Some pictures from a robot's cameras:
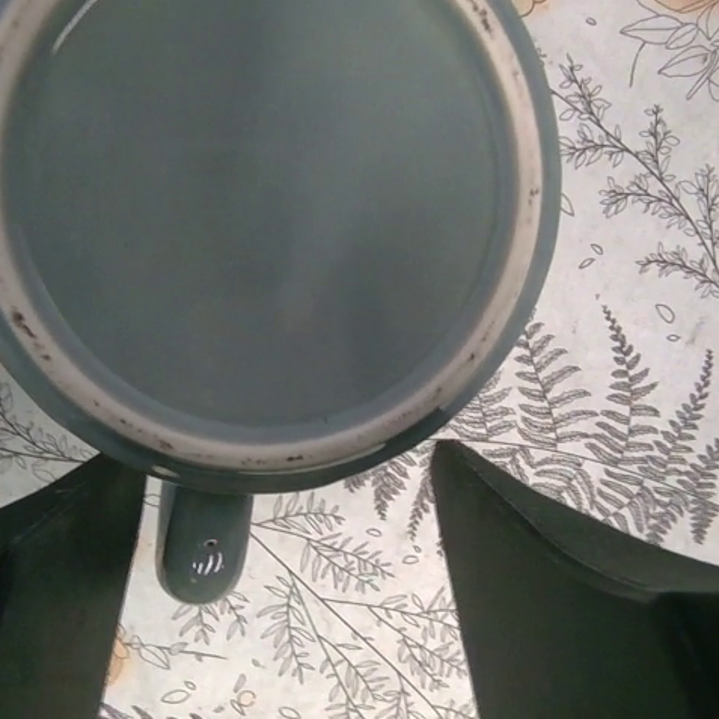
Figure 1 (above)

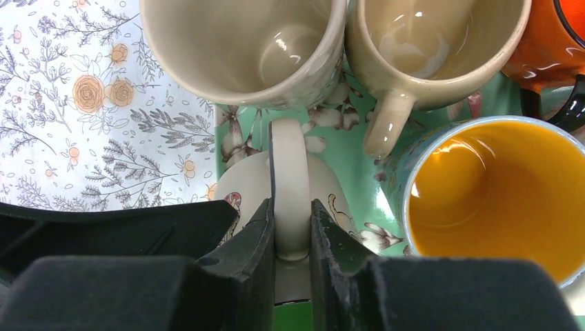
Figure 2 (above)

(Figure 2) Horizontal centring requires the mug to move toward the left.
